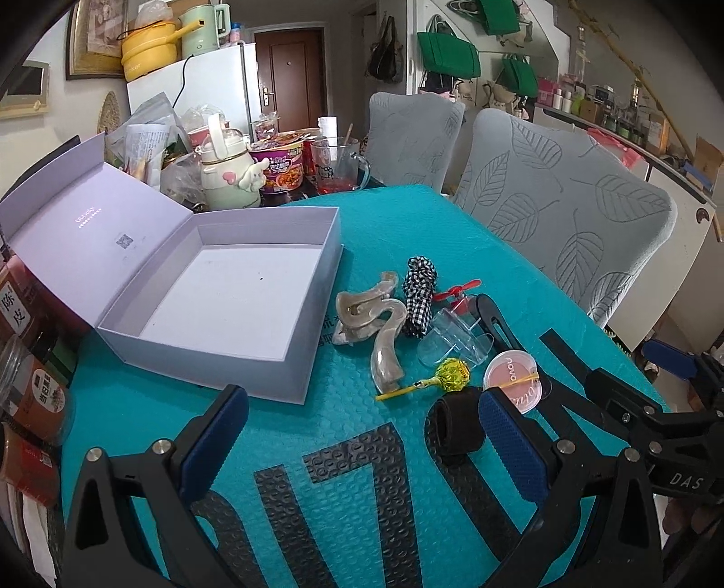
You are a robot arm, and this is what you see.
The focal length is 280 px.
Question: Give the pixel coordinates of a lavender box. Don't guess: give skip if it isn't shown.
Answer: 234,289

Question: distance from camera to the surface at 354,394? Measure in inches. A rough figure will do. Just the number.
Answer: 8

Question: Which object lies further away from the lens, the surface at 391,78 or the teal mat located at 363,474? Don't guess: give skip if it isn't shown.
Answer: surface at 391,78

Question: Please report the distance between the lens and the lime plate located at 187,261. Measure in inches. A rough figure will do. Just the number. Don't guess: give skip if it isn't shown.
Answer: skip

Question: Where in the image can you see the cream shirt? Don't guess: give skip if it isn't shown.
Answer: skip

